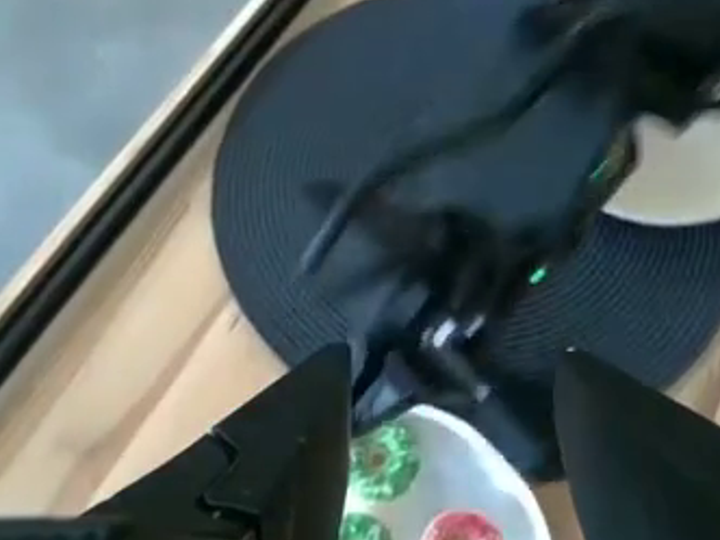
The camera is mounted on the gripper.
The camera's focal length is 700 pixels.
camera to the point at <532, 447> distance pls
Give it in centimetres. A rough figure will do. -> 43 cm.
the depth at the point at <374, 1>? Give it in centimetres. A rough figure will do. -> 59 cm.
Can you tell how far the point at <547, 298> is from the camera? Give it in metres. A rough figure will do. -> 0.47 m.
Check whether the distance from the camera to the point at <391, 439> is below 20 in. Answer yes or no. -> Yes.
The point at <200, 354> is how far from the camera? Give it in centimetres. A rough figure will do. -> 46 cm.
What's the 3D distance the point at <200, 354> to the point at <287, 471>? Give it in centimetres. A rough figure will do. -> 41 cm.
